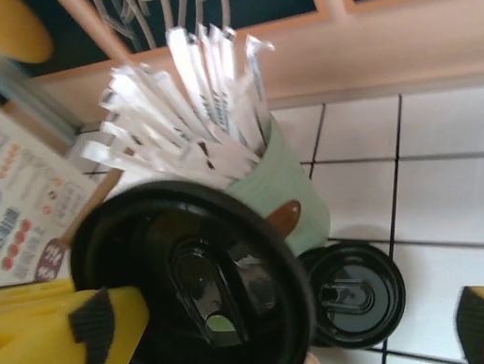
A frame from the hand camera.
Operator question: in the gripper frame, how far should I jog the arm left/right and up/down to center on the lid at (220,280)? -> left: 22 mm and down: 24 mm
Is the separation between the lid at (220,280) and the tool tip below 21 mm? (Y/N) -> N
